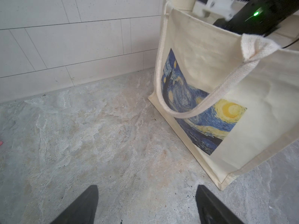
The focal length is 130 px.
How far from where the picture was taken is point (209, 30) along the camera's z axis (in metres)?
0.167

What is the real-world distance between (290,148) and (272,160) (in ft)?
0.278

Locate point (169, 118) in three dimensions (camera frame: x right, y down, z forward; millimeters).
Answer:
(62, 22, 404)

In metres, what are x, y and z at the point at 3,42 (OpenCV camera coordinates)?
(-0.442, -0.199, 0.383)

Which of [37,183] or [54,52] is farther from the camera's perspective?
[54,52]

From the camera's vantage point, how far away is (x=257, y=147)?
20.6cm

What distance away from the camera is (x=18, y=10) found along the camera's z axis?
1.169ft

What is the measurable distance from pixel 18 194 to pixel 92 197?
0.336 m

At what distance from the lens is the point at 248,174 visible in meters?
0.326

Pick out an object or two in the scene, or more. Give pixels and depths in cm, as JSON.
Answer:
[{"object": "cream canvas bag", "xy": [264, 78], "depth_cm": 15.6}]

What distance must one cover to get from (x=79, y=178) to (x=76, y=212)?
28.4 cm

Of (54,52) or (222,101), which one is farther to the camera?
(54,52)

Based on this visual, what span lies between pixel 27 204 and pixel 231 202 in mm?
451

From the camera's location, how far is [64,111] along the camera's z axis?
419 millimetres

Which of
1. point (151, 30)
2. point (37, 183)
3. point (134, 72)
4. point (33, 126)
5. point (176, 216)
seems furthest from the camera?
point (134, 72)

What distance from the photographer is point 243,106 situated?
0.629 ft

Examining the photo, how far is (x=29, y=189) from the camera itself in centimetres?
27.2

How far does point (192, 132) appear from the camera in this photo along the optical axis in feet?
0.962
